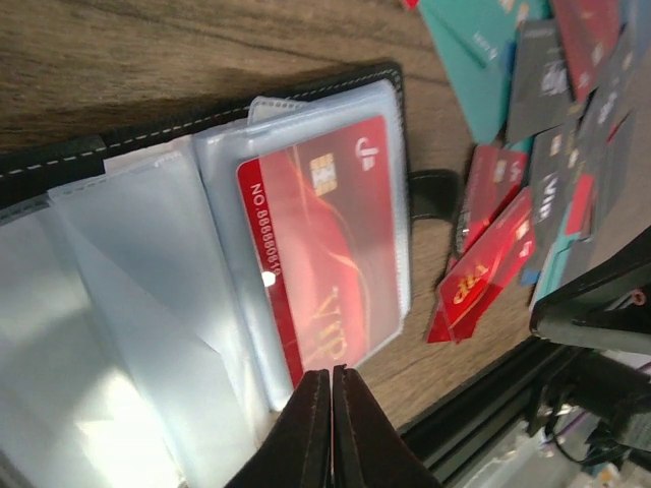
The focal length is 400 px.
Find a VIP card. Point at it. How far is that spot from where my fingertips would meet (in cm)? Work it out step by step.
Where the fingertips would meet: at (332, 392), depth: about 9.5 cm
VIP card: at (541, 96), depth: about 20.5 cm
Ahead = object depth - fingertip depth = 20.5 - 9.5 = 11.0 cm
Right of the fingertips: about 11.0 cm
Down from the fingertips: about -11.4 cm
Total distance = sqrt(ahead^2 + right^2 + down^2) = sqrt(11.0^2 + 11.0^2 + (-11.4)^2) = 19.3 cm
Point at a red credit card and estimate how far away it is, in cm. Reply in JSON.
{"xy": [315, 195], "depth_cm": 11.4}
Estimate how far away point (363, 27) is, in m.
0.12
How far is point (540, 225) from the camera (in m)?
0.26
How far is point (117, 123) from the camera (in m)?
0.09
